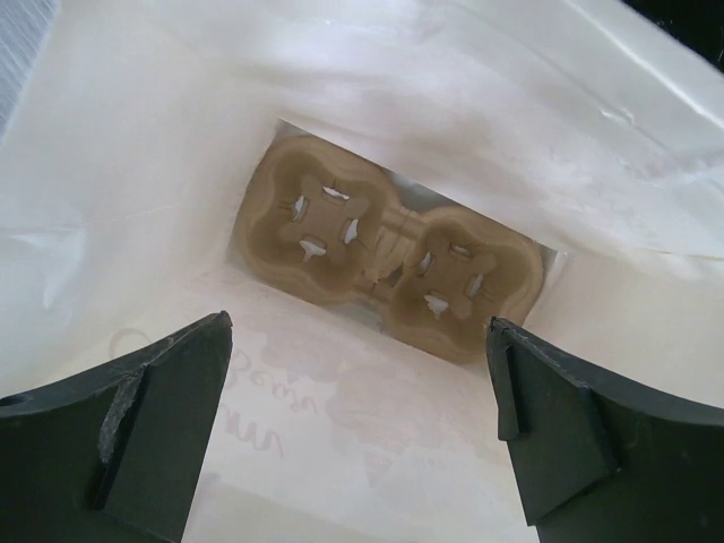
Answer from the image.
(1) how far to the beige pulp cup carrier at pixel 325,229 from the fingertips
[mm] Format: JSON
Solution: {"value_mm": 189}
